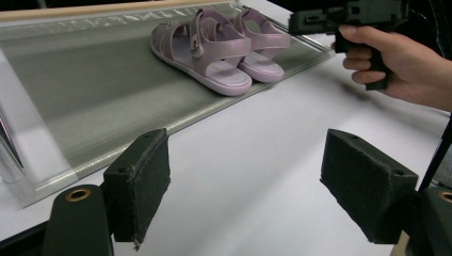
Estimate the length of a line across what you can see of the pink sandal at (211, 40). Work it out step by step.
Actual size: about 8.1 cm
Endpoints: (192, 75), (225, 18)
Apparent size = sqrt((225 - 192)^2 + (75 - 18)^2) = 66 px
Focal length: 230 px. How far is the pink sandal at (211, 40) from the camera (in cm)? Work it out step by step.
Distance from the camera = focal length * actual size / apparent size = 230 * 8.1 / 66 = 28.2 cm
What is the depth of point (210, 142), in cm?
22.8
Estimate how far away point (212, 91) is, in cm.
28.0
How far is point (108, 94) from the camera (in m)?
0.247
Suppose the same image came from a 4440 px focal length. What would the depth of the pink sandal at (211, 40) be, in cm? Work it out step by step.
Distance from the camera = focal length * actual size / apparent size = 4440 * 8.1 / 66 = 544.9 cm
